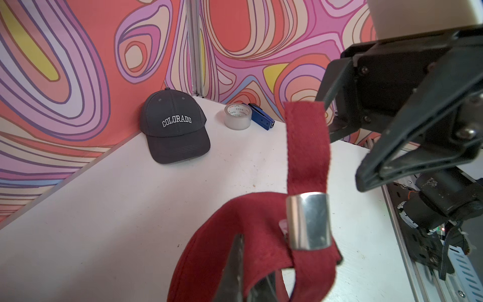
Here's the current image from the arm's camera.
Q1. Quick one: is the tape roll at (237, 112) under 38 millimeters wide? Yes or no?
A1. no

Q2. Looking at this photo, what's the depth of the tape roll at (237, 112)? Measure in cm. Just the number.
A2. 61.4

